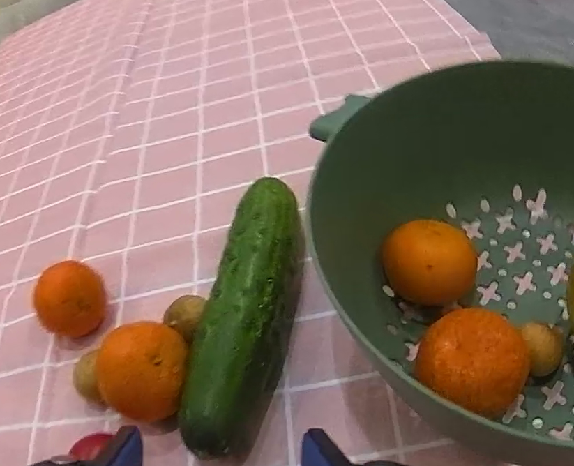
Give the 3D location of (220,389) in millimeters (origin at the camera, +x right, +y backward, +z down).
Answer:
(-26, -200, 62)

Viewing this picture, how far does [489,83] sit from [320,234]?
12.8 cm

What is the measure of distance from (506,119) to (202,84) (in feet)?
0.925

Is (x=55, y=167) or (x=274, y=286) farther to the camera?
(x=55, y=167)

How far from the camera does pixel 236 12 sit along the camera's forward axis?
558mm

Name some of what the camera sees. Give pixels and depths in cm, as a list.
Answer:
- cucumber (242,321): 21.9 cm
- green colander (544,125): 24.2 cm

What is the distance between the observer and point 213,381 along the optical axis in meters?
0.203

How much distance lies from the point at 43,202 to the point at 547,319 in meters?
0.360

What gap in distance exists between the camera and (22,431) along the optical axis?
24.1 cm

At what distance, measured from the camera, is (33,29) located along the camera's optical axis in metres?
0.801

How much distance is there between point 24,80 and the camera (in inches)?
24.23

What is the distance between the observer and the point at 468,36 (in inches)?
16.32

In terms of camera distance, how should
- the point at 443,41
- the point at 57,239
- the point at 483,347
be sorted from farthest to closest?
the point at 443,41 → the point at 57,239 → the point at 483,347

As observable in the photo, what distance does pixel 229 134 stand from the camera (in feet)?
1.253

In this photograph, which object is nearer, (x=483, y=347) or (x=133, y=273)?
(x=483, y=347)

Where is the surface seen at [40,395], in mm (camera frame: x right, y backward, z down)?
(-135, -255, 87)

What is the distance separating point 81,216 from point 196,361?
19.1 centimetres

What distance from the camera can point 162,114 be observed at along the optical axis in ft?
1.390
